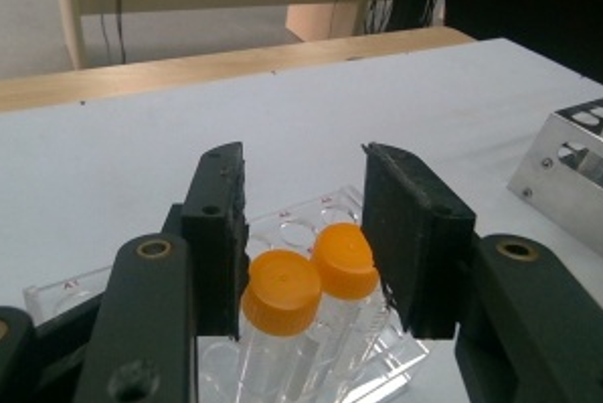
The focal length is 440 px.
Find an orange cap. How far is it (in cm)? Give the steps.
Pixel: (280, 300)
Edge pixels: (272, 332), (292, 252)
Apparent size = √((292 - 272)² + (332 - 252)²) = 82 px
True size ≈ 2.2 cm
Depth = focal length × true size / apparent size = 440 × 2.2 / 82 = 11.8 cm
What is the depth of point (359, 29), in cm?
190.7
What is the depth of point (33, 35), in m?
2.103
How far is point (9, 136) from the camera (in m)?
0.344
